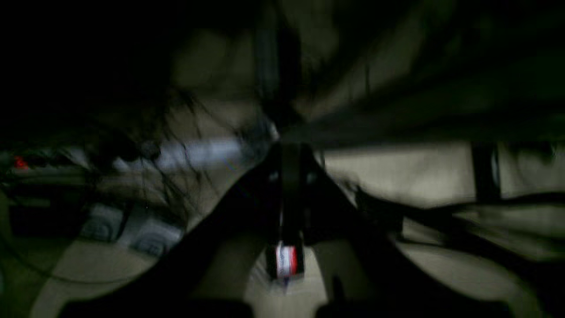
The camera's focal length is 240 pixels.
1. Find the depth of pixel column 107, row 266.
57.1 cm
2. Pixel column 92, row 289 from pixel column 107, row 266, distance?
6.1 cm
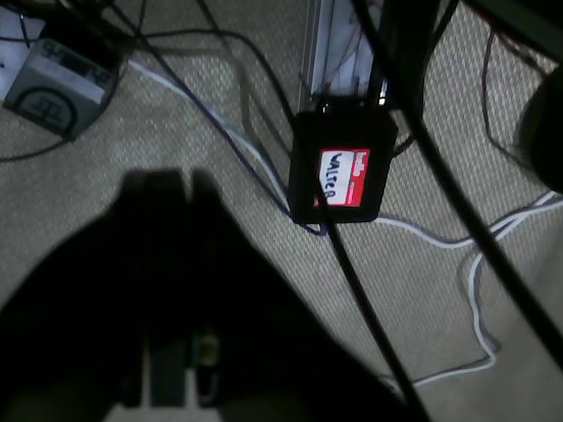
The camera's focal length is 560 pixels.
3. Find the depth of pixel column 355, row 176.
61.8 cm
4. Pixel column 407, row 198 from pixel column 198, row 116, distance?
33.6 cm
